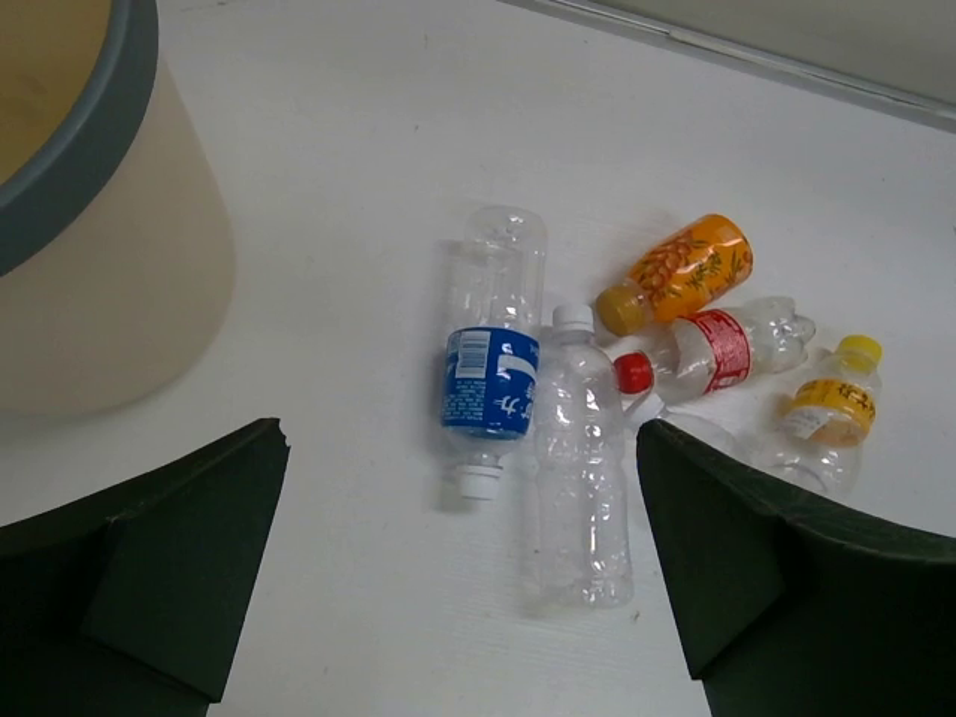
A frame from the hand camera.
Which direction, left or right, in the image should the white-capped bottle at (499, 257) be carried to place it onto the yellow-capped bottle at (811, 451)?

Right.

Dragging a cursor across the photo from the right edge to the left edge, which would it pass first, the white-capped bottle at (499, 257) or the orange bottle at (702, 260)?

The orange bottle.

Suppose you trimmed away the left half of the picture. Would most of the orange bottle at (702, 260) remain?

Yes.

